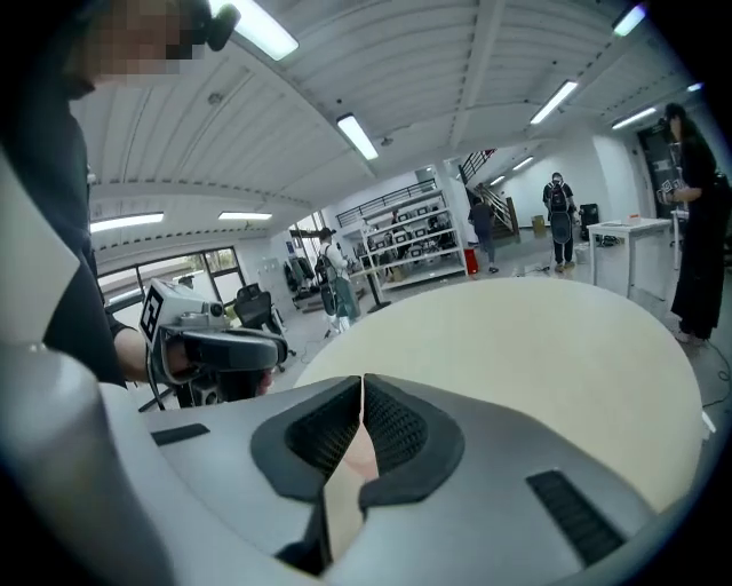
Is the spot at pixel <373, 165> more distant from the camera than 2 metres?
Yes.
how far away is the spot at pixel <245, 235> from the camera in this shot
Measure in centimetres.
Approximately 445.9 centimetres.
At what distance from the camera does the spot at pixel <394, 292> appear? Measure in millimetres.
Approximately 4037 millimetres.
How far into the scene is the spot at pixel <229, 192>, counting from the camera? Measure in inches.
Approximately 90.9 inches.
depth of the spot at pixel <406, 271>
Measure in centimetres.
Approximately 446.2 centimetres.
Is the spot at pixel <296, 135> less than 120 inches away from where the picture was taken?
Yes.
